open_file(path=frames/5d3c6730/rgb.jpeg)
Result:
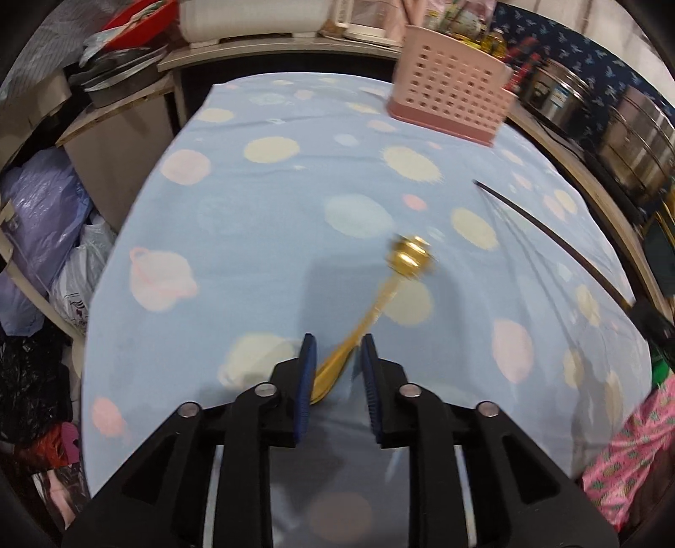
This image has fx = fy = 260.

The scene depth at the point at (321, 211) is 18.0 cm.
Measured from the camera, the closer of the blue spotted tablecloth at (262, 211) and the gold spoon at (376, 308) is the gold spoon.
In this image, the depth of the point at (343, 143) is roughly 24.2 cm.
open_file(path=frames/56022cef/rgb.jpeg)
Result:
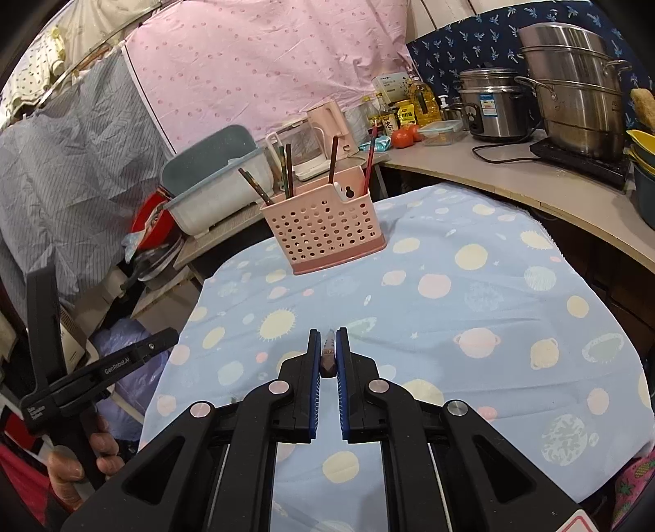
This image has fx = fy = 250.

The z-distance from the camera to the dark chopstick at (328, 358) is 11.2 cm.
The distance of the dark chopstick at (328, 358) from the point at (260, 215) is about 70.2 cm.
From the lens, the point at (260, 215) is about 74.4 cm away.
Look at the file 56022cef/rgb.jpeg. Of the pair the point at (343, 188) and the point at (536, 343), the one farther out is the point at (343, 188).
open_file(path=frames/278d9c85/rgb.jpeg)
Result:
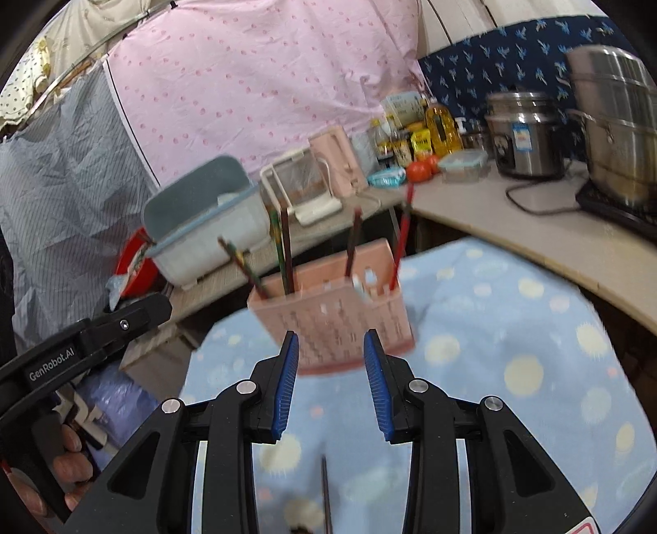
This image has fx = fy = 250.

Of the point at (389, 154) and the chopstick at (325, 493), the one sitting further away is the point at (389, 154).
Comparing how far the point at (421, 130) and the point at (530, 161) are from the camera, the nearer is the point at (530, 161).
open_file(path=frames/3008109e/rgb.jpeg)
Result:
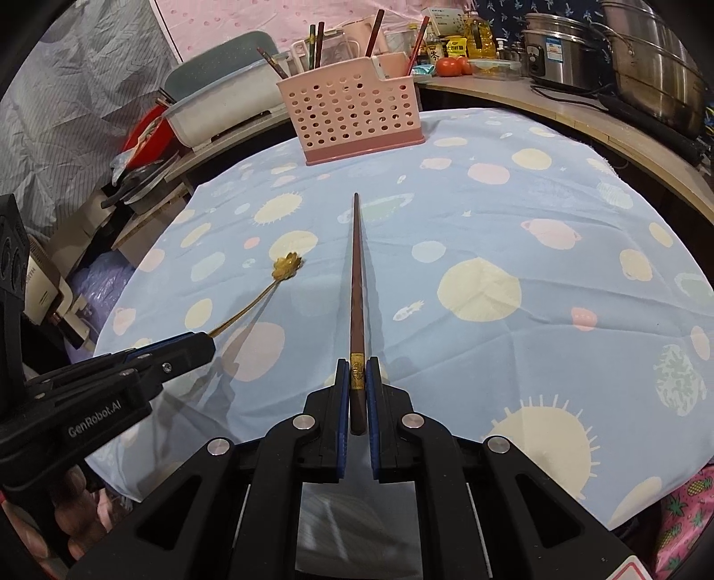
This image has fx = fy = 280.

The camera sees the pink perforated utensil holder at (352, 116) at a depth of 32.7 cm.
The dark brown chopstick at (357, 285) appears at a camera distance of 16.3 cm.
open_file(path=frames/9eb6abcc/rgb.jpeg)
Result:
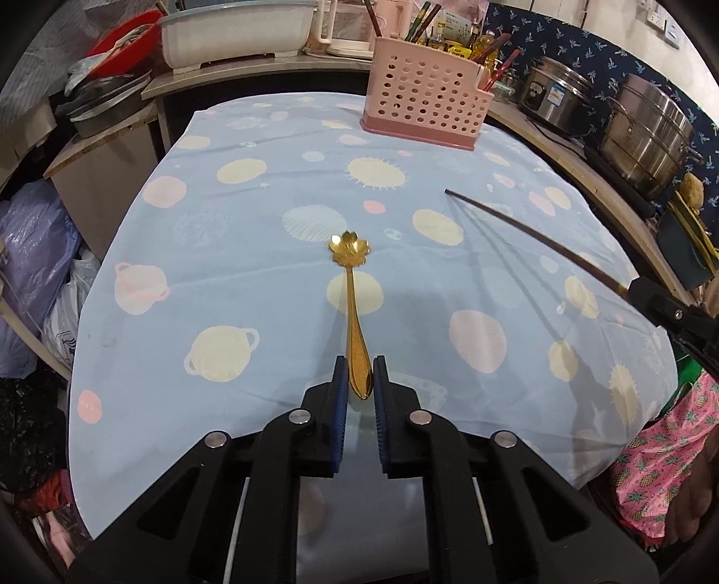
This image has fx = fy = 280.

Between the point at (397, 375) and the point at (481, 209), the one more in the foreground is the point at (397, 375).
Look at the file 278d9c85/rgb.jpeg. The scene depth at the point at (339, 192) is 83.6 cm.
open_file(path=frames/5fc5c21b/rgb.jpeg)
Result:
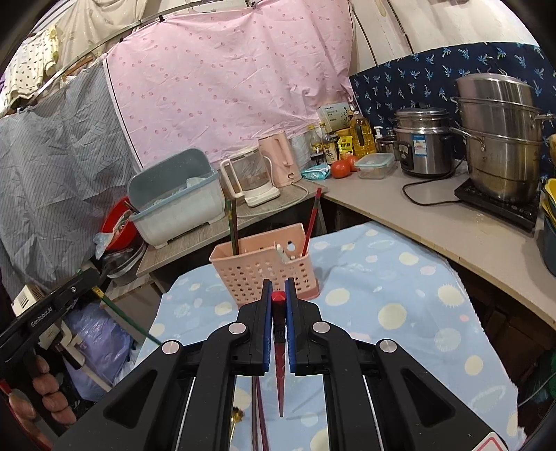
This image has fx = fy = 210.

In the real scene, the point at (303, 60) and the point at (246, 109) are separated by 46.0 cm, point to point.
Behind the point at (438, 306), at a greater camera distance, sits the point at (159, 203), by 40.8 cm.
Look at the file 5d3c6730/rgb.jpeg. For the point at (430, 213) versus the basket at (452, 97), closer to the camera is the point at (430, 213).
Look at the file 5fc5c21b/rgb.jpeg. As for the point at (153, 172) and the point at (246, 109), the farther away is the point at (246, 109).
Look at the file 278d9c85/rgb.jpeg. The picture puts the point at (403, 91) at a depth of 95.1 cm.
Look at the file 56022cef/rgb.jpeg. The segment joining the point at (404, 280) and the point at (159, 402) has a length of 45.1 cm.
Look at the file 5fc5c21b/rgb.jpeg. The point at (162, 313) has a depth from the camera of 51.8 cm.
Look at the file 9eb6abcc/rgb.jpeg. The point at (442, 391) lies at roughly 14.2 cm from the camera.
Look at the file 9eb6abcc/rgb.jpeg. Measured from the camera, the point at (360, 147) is 30.4 cm away.
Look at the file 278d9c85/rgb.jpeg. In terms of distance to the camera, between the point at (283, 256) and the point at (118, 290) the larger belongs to the point at (118, 290).
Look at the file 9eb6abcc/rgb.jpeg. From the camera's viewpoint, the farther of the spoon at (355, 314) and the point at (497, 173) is the point at (497, 173).
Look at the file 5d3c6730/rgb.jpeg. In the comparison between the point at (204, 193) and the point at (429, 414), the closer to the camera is the point at (429, 414).
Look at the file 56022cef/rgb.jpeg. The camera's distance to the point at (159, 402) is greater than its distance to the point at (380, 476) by 15.4 cm.
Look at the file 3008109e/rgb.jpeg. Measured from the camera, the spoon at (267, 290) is 21.1 cm away.
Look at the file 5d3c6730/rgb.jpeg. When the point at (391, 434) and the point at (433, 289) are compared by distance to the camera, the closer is the point at (391, 434).
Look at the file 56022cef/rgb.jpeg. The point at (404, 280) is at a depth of 36.1 cm.
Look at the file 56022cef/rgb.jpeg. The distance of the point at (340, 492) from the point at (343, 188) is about 45.0 cm.
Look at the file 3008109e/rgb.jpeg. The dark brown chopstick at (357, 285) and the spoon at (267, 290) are 8.6 cm apart.
